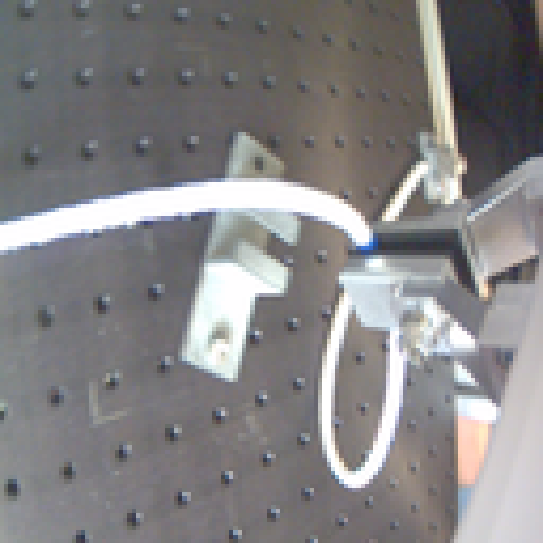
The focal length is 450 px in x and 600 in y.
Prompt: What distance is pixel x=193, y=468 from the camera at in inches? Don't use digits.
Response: Eight inches

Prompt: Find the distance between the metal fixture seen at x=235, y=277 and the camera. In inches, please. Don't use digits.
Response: Eight inches

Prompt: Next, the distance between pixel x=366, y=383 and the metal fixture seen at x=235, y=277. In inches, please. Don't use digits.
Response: Five inches

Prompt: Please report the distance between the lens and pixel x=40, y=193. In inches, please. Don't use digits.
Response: Six inches

